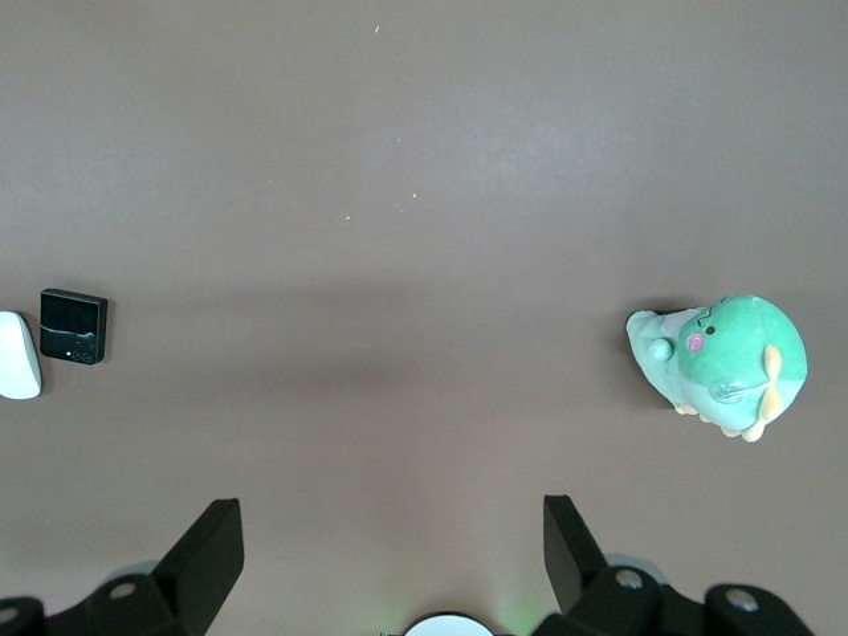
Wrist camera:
If I poke the black phone on its right side, will it slide toward the centre of the photo?
no
If you stood where the camera is, facing the same way, which way, right or left, would you turn your head to look straight at the white mouse?
left
Panning which way, right or left, would bring the white mouse through the centre of the view before it exits?
left
Which way should a virtual pan shift the view, left or right, so that the black phone drifts toward the edge?
right
